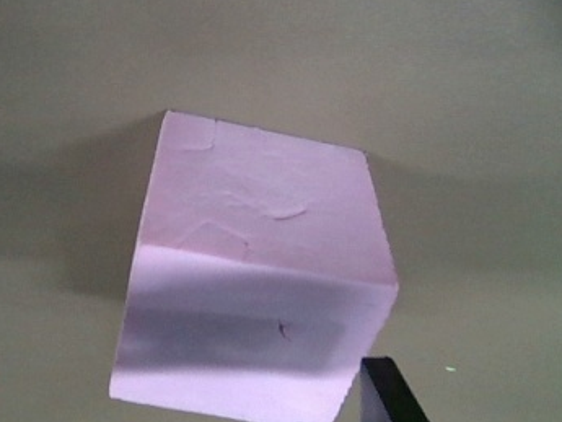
Seen from the wrist camera, the pink block at (264, 279) is offset from the fingertips by two centimetres right.
